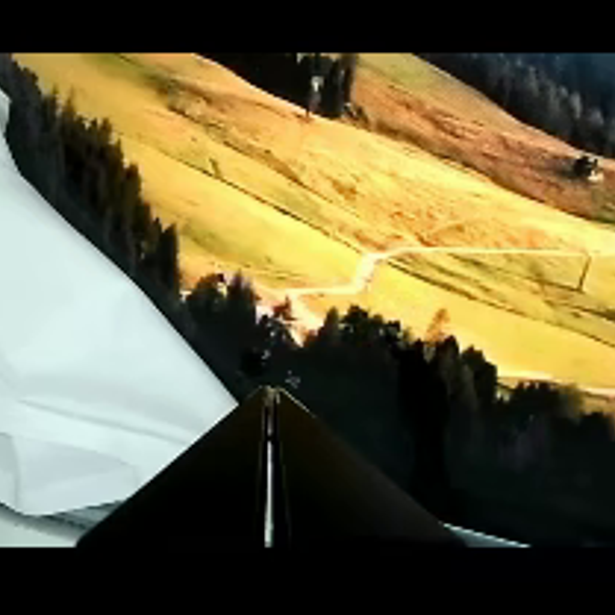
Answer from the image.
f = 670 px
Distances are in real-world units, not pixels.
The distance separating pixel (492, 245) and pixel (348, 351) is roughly 11.0 centimetres.
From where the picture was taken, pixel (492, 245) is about 41.1 centimetres away.
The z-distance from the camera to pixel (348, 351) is 38.5 centimetres.
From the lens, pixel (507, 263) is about 40.9 centimetres away.
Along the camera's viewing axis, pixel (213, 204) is 41.9 centimetres out.
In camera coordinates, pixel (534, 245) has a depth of 41.0 centimetres.
